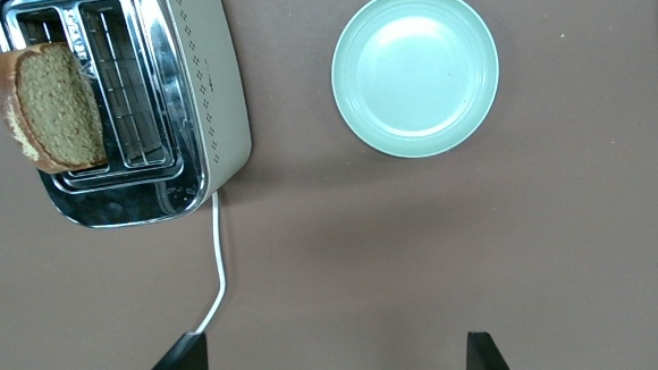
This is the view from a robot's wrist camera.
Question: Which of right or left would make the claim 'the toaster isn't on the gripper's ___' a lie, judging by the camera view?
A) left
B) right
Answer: A

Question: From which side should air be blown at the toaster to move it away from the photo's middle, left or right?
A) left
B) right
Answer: B

